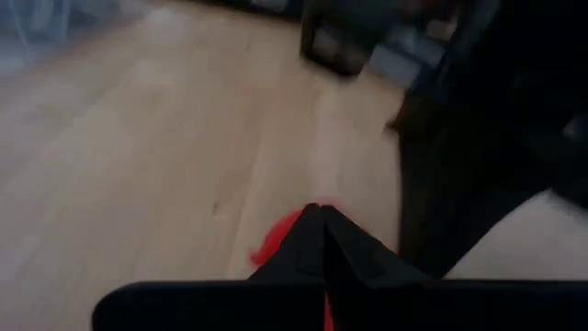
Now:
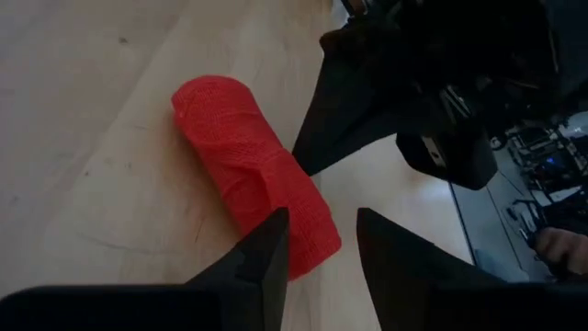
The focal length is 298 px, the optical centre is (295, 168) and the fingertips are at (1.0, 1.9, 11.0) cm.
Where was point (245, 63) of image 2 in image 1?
[327, 172]
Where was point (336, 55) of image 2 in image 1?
[406, 138]
